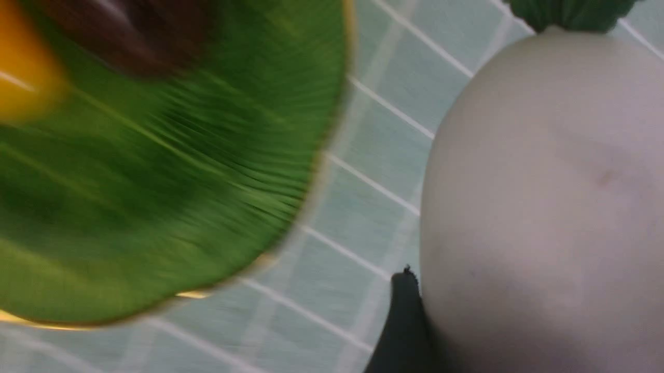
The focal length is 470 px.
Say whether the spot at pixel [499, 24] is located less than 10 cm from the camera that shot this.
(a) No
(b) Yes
a
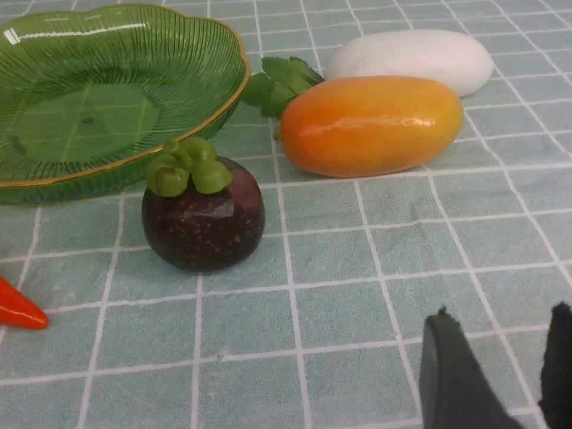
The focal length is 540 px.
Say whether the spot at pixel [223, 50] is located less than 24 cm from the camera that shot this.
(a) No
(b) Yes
a
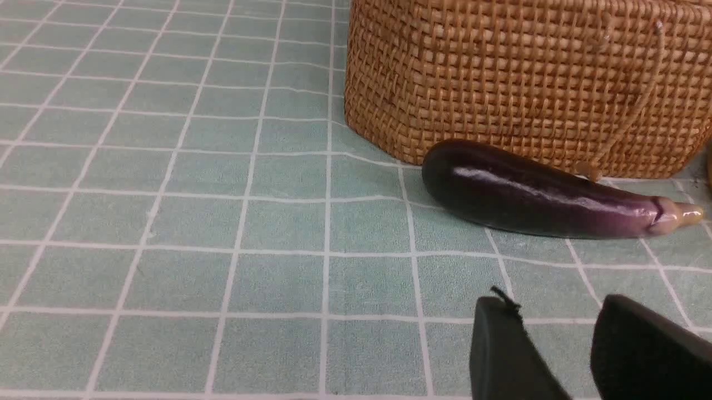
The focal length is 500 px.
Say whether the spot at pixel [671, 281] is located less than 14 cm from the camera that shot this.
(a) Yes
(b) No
b
